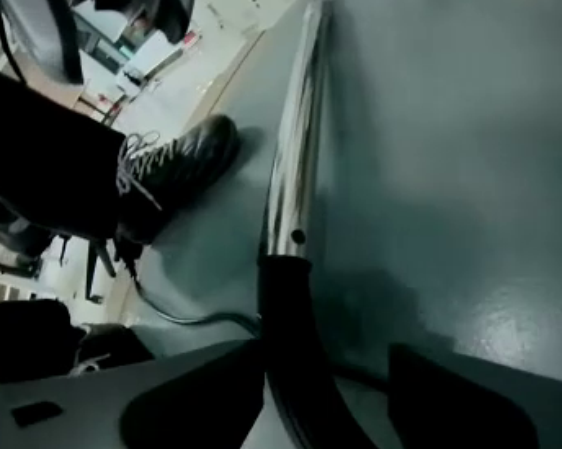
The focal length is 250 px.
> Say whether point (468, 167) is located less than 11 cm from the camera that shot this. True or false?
False
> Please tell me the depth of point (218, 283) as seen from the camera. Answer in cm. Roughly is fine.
27 cm or so.
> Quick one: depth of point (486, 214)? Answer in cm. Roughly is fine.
I'd estimate 13 cm.
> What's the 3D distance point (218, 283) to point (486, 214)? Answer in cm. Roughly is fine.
It's about 26 cm.
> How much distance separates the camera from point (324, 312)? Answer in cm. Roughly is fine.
That's 18 cm.
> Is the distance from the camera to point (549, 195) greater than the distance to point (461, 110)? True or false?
False
